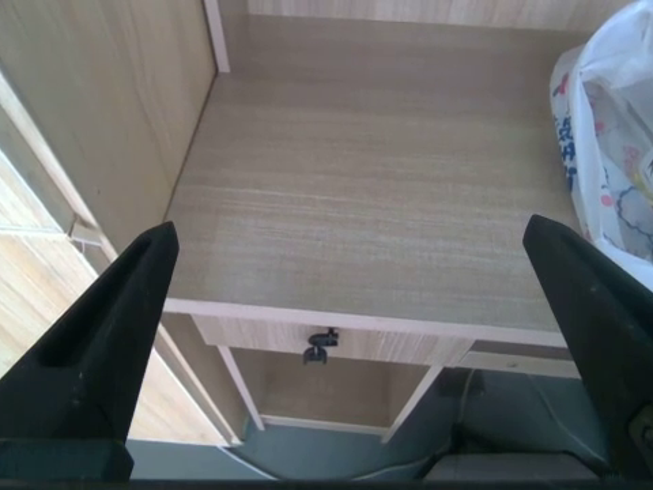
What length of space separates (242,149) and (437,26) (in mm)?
351

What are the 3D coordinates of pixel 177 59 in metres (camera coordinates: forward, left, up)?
(0.426, 0.143, 0.178)

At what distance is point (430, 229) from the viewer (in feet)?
1.41

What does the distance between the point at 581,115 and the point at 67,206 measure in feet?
1.42

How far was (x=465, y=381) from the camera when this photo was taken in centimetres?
103.6

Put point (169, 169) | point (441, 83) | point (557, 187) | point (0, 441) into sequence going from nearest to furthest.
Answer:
point (0, 441) → point (169, 169) → point (557, 187) → point (441, 83)

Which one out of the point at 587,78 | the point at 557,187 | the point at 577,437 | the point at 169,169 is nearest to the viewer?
the point at 169,169

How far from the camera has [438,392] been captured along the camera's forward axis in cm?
102.3

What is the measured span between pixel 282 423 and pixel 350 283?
0.68 meters

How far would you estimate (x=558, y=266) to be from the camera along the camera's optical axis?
11.4 centimetres

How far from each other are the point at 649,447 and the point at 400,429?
38.16 inches

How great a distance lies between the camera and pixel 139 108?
354 millimetres

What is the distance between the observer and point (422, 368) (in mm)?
602

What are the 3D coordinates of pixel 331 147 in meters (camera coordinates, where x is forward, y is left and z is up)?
(0.486, -0.005, 0.104)

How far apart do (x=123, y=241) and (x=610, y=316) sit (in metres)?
0.33

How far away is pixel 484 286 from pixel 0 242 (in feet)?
1.23

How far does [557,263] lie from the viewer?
4.52 inches

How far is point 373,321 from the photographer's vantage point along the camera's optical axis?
1.239 feet

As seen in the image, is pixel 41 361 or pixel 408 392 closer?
pixel 41 361

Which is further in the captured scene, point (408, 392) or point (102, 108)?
point (408, 392)

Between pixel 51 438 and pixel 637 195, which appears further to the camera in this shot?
pixel 637 195

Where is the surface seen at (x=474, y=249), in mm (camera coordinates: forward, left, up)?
(417, -136, -5)

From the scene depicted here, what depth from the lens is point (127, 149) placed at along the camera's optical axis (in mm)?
337
